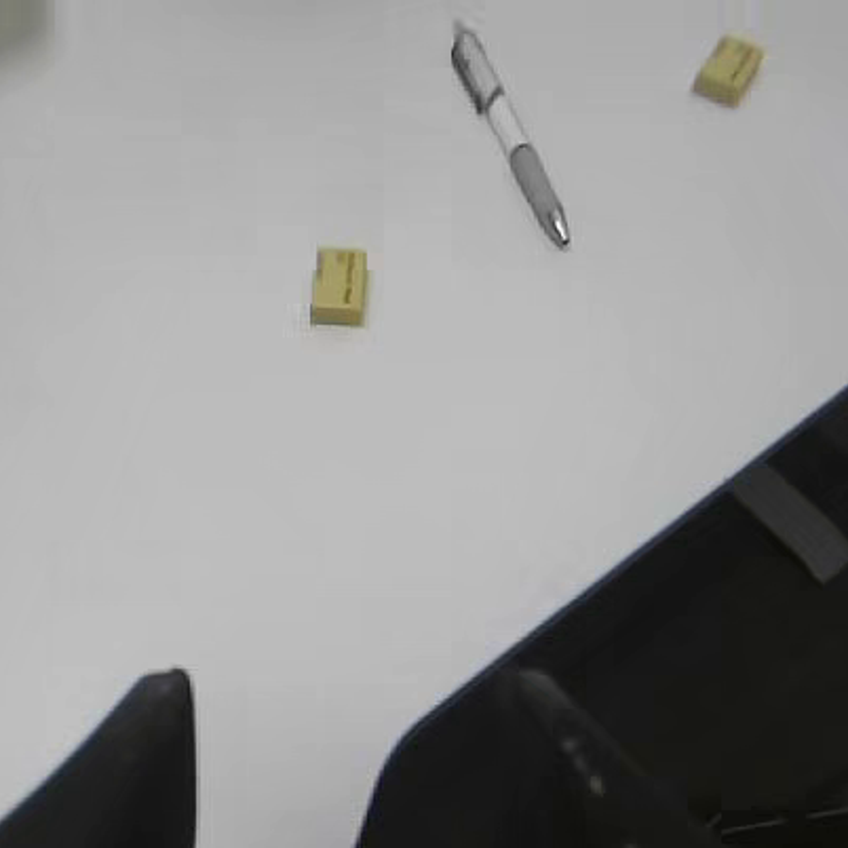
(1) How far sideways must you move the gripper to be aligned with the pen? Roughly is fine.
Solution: 7 centimeters to the right
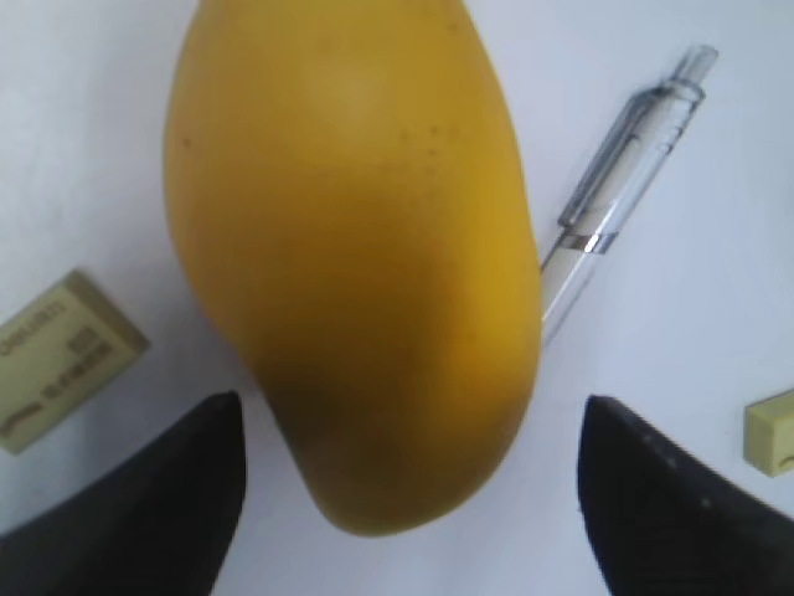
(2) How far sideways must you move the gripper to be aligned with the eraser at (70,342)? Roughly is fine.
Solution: 7 centimeters to the left
